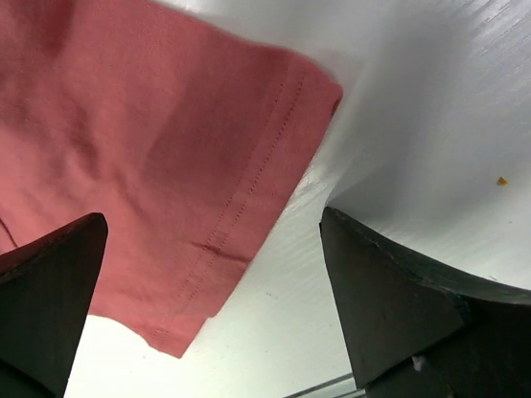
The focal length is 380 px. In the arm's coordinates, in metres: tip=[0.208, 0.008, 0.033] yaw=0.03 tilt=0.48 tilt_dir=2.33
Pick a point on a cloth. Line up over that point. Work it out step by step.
Cloth: pixel (76, 99)
Going straight down, the gripper lands at: (223, 202)
Error right in the image ~ -0.059 m
Error up in the image ~ 0.043 m
Image right, in the arm's axes = (cos(yaw), sin(yaw)) = (cos(0.03), sin(0.03)) = (1.000, 0.030)
Image up, in the arm's axes = (-sin(yaw), cos(yaw)) = (-0.030, 1.000)
Move = error right * image right + error up * image up = -0.059 * (1.000, 0.030) + 0.043 * (-0.030, 1.000) = (-0.060, 0.041) m
New position = tip + move = (0.208, 0.008) + (-0.060, 0.041) = (0.148, 0.049) m
Length of the move = sqrt((-0.060)**2 + 0.041**2) = 0.073 m
Lined up before moving (within 0.02 m)? 0.073 >= 0.02, so no
